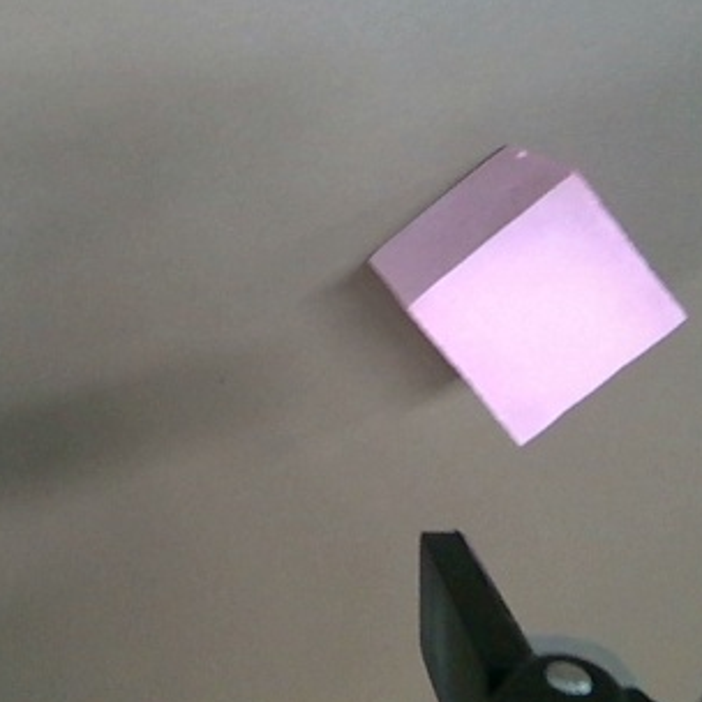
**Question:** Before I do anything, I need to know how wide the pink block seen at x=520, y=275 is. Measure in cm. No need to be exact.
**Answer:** ~6 centimetres

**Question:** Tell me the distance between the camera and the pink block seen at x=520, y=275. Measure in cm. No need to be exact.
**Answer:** ~26 centimetres

